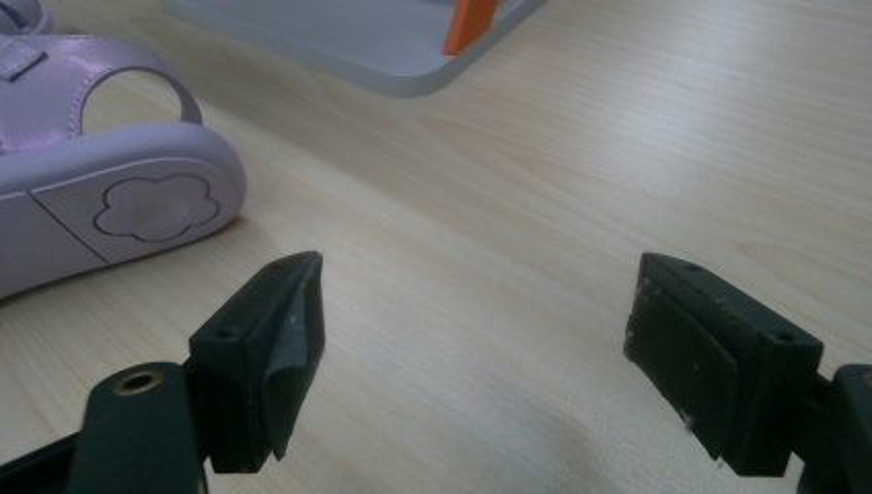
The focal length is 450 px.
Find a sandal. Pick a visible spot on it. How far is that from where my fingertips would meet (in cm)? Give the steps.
Where the fingertips would meet: at (470, 273), depth ≈ 11.2 cm
Sandal: at (120, 192), depth ≈ 13.8 cm
Forward = object depth - fingertip depth = 13.8 - 11.2 = 2.6 cm
Right of the fingertips ≈ -10.7 cm
Down from the fingertips ≈ -2.3 cm
Total distance = √(forward² + right² + down²) = √(2.6² + (-10.7)² + (-2.3)²) = 11.2 cm
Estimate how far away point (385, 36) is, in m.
0.256
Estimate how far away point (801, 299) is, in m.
0.152
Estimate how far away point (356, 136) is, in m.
0.213
